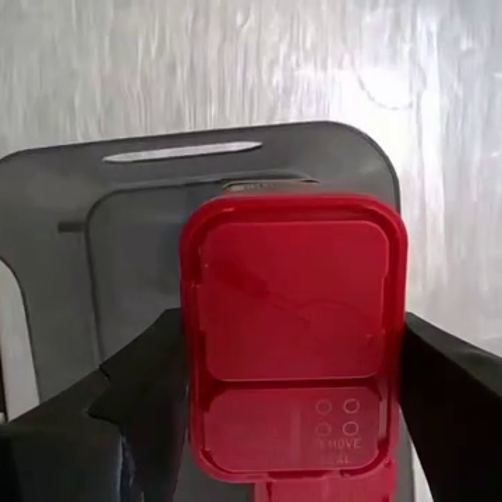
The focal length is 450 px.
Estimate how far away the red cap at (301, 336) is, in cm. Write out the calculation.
Physical span ≈ 4.4 cm
Edge pixels: (188, 336), (400, 336)
Span in the image = 400 − 188 = 212 px
Depth = focal length × physical span / span in the image = 450 × 4.4 / 212 = 9.3 cm
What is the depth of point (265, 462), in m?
0.10
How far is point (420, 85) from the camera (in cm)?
22.0
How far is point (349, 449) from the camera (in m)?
0.10
